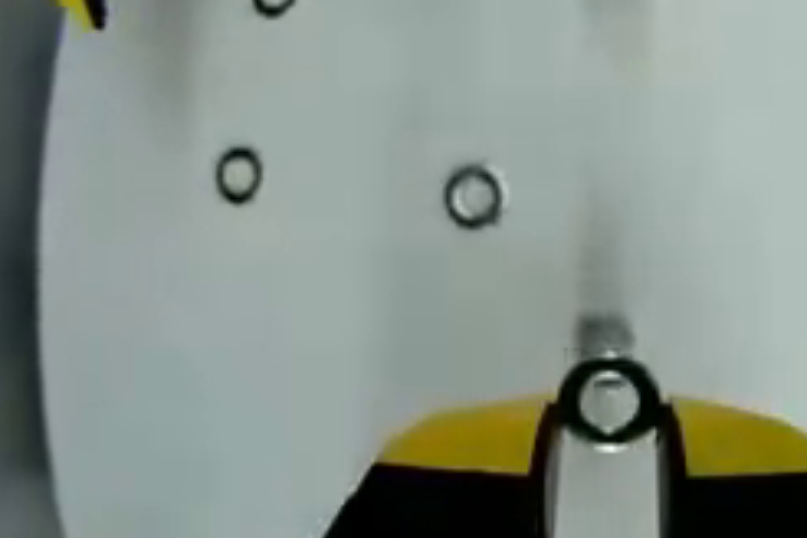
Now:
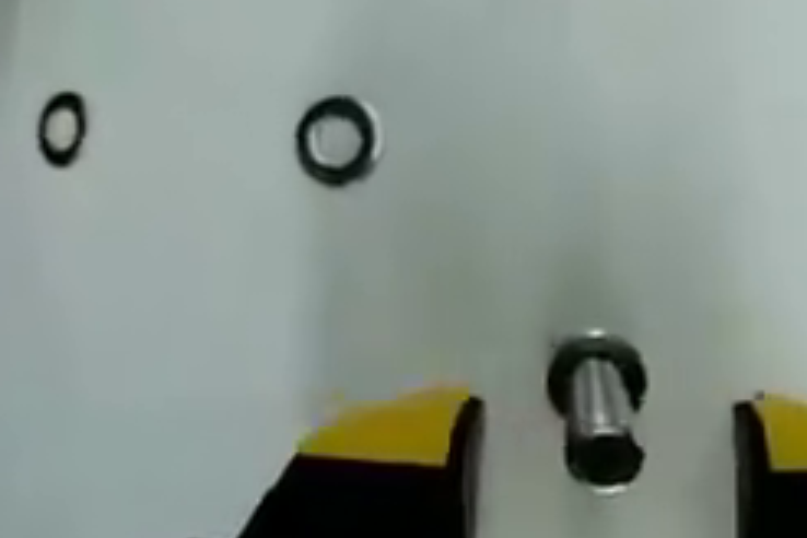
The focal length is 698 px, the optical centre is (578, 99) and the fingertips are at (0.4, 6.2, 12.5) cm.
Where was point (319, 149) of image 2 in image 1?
[460, 203]
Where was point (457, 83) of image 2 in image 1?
[563, 160]
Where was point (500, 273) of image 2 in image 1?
[592, 305]
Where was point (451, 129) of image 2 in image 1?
[557, 192]
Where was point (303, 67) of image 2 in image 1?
[445, 138]
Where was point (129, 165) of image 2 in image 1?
[301, 207]
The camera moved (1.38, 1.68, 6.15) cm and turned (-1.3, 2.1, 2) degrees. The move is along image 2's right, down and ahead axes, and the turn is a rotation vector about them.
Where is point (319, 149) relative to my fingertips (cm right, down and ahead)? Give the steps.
Same point in image 1: (460, 203)
Lens distortion: too large to triangulate
Depth by eye ~ 14.0 cm
Right of the camera ~ -5.5 cm
Down from the camera ~ 1.1 cm
From the fingertips = (right, down, depth) - fingertips = (-5.5, 1.1, 14.0) - (0.4, 6.2, 12.5) = (-5.9, -5.1, 1.5) cm
Between the fingers? no
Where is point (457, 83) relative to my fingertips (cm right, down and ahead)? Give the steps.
Same point in image 1: (563, 160)
Lens distortion: small
Corrected for the turn = (563, 160) rotated by (1.3, -2.1, -2) degrees = (539, 145)
Parallax in x = 539 - 457 = 82 px
Pixels from centre = 539 - 578 = -39 px
Depth = (focal length * move right - pixels from centre * move ahead) / parallax = (698 * 1.38 - (-39) * 6.15) / 82 = (963.24 - (-239.85)) / 82 = 1203.09 / 82 = 14.7 cm
Right of the camera = (x - centre x) * depth / focal length = (457 - 578) * 14.7 / 698 = -2.5 cm
Down from the camera = (y - centre y) * depth / focal length = (83 - 99) * 14.7 / 698 = -0.3 cm
From the fingertips = (right, down, depth) - fingertips = (-2.5, -0.3, 14.7) - (0.4, 6.2, 12.5) = (-2.9, -6.5, 2.2) cm
Between the fingers? no
